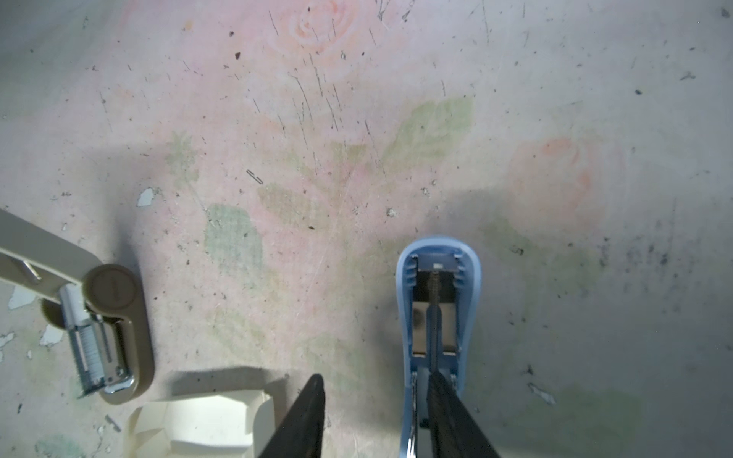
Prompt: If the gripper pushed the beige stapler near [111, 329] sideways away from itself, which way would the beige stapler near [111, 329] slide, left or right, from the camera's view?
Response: Left

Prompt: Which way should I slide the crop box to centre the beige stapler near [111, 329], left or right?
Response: Left

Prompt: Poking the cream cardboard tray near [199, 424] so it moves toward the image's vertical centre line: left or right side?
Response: Left

